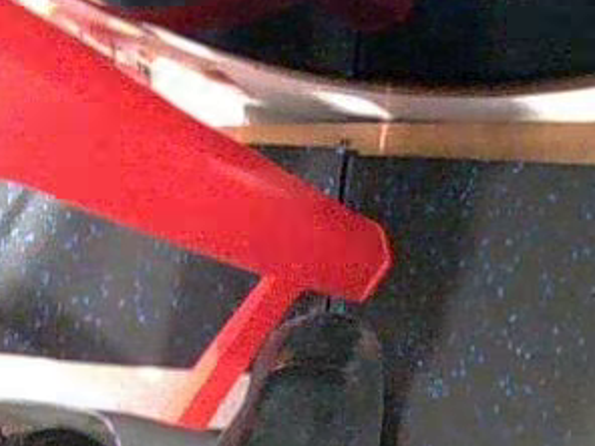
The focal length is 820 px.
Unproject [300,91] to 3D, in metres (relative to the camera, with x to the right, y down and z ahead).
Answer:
(0.005, -0.111, 0.704)

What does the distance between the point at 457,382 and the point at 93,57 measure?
0.377m

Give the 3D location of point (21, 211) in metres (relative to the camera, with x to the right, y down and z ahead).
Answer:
(-0.252, -0.008, 0.780)

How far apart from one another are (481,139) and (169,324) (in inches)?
12.35

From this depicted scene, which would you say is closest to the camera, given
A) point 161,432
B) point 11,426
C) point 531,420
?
point 11,426

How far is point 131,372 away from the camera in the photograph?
0.718 m

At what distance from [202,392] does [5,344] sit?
1.014ft

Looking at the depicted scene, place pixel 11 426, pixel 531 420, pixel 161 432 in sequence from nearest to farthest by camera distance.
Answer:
pixel 11 426 < pixel 161 432 < pixel 531 420

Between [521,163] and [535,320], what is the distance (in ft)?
0.410

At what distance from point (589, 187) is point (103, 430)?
0.420 meters

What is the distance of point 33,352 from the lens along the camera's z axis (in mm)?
759

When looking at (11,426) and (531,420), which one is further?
(531,420)

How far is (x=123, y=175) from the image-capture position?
385 millimetres

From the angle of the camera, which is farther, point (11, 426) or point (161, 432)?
point (161, 432)

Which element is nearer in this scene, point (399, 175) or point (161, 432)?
point (161, 432)

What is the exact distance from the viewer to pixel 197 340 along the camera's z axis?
0.701 m

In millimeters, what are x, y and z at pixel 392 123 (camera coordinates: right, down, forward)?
(87, -88, 727)

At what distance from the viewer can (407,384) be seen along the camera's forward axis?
2.059 feet

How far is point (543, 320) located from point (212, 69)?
344 mm

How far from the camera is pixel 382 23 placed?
24.92 inches

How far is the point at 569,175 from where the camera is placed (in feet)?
2.017

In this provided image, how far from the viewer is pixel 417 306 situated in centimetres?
63.6

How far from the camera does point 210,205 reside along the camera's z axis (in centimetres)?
44.4
